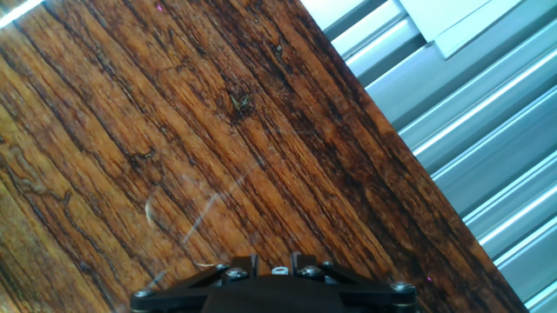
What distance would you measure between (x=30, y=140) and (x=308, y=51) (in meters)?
0.200

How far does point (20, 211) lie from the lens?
271 millimetres

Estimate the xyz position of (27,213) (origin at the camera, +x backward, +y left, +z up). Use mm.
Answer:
(-271, 174, -42)

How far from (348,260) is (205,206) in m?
0.107

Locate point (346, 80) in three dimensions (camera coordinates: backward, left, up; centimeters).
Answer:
(-27.5, -4.6, 5.1)

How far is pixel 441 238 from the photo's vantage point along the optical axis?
28.0 centimetres

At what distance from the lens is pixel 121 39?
0.887 feet

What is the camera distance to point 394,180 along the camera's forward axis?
0.278m

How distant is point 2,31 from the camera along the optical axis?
267mm

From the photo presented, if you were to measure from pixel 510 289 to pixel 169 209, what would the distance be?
0.816 feet

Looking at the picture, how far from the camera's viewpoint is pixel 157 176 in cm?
27.3

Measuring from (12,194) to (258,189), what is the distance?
0.554 feet

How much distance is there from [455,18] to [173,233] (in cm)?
24.7

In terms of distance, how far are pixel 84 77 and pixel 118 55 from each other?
2.8cm

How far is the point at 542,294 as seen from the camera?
0.283m

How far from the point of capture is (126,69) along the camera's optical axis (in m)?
0.271

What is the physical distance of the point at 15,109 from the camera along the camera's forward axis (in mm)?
269

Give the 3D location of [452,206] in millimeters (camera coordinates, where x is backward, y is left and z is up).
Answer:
(-280, -122, -38)
